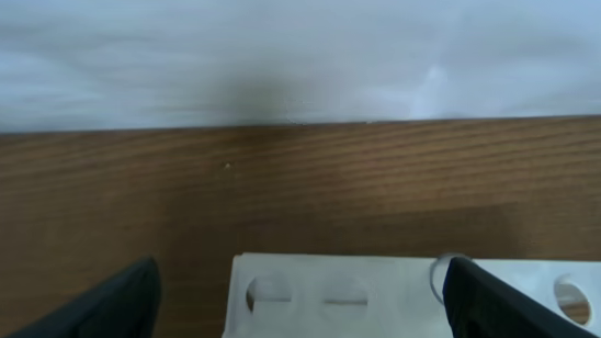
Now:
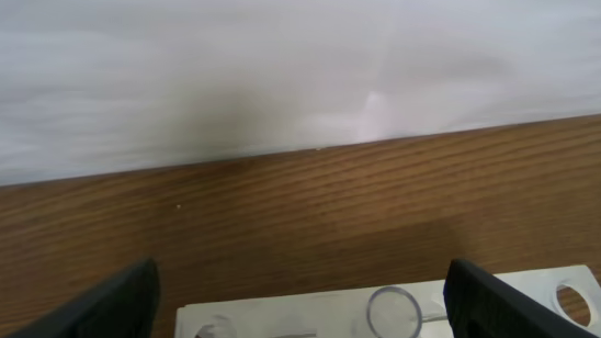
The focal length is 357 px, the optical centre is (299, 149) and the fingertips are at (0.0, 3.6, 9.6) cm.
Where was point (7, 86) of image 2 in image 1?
[76, 32]
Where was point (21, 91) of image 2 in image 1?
[88, 38]
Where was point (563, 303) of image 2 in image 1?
out of view
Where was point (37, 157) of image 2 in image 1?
[98, 106]
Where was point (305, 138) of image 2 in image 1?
[356, 111]
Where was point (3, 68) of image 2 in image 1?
[75, 13]
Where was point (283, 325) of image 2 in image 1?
[336, 286]
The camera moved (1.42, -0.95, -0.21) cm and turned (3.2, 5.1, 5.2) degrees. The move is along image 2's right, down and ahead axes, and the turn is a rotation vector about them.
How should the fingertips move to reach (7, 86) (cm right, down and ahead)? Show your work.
Match in image 1: (76, 32)
Lens distortion: small, but the parallax is too slight for a reliable depth
Depth by eye ≈ 20.7 cm
Right of the camera ≈ -17.2 cm
Down from the camera ≈ -3.7 cm
From the fingertips = (right, down, depth) - fingertips = (-17.2, -3.7, 20.7) - (0.0, 3.6, 9.6) = (-17.2, -7.3, 11.1) cm
Would the fingertips close on that exact spot? no
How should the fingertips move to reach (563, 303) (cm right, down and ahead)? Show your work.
Match in image 1: out of view, so can't triangulate
Depth by eye ≈ 14.9 cm
Right of the camera ≈ 11.2 cm
Down from the camera ≈ 6.5 cm
From the fingertips = (right, down, depth) - fingertips = (11.2, 6.5, 14.9) - (0.0, 3.6, 9.6) = (11.2, 2.9, 5.3) cm
Would the fingertips close on that exact spot? no
